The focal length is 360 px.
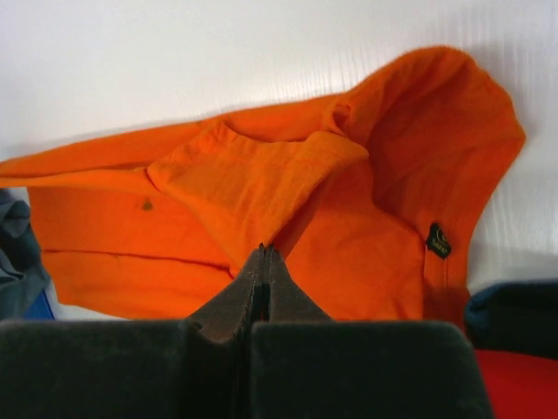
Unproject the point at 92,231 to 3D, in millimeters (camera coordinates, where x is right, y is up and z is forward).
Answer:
(-243, -29, 466)

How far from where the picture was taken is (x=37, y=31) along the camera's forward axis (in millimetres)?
411

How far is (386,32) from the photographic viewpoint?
215mm

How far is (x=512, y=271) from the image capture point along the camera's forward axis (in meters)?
0.215

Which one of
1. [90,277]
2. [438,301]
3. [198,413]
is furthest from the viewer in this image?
[90,277]

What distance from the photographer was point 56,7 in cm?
37.9

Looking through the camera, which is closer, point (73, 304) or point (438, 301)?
point (438, 301)

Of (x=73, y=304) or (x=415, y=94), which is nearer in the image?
(x=415, y=94)

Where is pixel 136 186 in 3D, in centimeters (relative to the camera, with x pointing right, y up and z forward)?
(-14.1, 2.3, 35.6)

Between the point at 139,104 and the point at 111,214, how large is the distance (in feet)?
0.491

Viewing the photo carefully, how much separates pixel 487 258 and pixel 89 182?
1.261 ft

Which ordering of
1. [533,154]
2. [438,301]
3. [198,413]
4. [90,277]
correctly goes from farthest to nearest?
[90,277] > [438,301] > [533,154] > [198,413]

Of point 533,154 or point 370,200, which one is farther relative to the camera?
point 370,200

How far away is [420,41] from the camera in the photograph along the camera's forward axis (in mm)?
207

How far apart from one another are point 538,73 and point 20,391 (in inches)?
9.19

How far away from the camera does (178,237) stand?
0.378 metres

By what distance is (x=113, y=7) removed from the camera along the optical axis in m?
0.334

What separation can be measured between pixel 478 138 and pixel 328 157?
82 mm

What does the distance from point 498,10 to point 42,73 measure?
471 mm

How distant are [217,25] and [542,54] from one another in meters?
0.216

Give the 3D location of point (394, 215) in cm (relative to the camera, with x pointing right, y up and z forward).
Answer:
(7.6, -0.4, 23.6)

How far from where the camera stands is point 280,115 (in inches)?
10.41

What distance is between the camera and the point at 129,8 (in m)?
0.323
